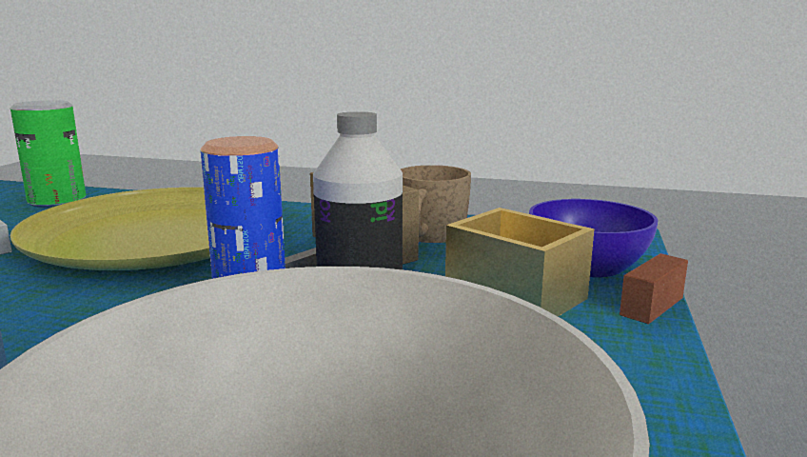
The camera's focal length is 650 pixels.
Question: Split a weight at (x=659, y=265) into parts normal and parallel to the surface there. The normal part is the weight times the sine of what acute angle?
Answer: 90°

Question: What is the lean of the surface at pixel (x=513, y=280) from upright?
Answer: 0°

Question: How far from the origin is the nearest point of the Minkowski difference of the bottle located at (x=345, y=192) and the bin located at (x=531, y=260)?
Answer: 0.035 m

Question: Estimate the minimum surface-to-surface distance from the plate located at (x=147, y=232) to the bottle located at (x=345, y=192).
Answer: 0.100 m

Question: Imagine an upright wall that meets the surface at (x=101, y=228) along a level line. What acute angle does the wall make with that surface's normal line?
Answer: 0°

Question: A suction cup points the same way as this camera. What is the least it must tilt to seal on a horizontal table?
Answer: 73°

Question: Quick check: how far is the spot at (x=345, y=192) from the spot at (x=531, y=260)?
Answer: 0.143 m

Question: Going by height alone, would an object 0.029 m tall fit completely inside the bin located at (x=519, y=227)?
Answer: Yes

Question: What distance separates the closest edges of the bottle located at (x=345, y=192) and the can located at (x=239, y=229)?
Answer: 0.028 m

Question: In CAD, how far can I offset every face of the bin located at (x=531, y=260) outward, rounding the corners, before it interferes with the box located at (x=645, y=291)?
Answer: 0.033 m

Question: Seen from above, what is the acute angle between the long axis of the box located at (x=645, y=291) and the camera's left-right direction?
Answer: 47°

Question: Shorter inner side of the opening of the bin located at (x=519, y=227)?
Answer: 0.060 m

